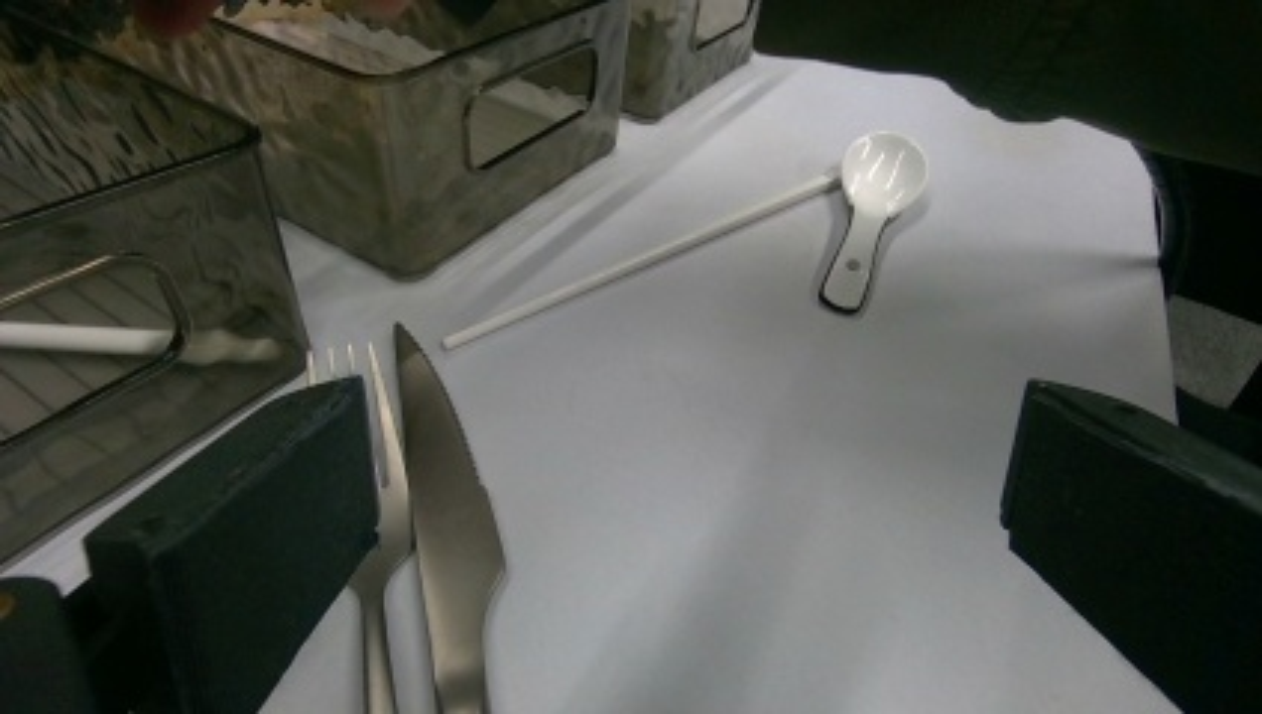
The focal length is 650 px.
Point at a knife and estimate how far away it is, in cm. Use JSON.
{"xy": [453, 516], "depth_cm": 17.4}
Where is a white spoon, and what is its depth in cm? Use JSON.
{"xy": [882, 165], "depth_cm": 32.2}
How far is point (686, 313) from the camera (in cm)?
24.8
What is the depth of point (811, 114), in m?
0.39
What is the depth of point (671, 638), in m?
0.16
